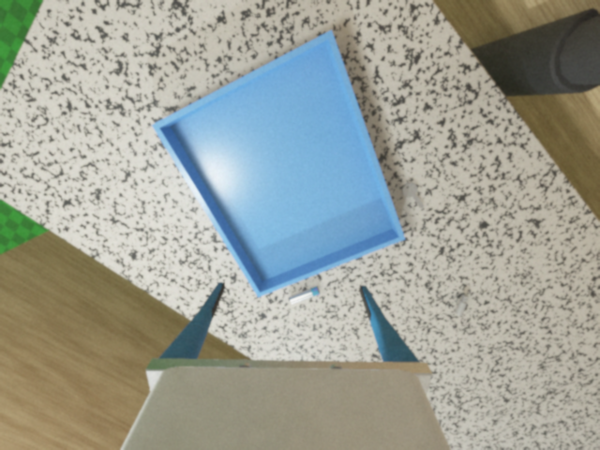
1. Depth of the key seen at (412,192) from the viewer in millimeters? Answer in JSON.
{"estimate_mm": 421}
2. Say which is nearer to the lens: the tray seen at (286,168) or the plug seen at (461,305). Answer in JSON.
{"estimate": "tray"}
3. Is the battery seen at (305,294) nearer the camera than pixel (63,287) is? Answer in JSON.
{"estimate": true}
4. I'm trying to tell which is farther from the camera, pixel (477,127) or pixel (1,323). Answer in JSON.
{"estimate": "pixel (1,323)"}
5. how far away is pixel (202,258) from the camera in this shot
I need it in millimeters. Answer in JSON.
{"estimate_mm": 463}
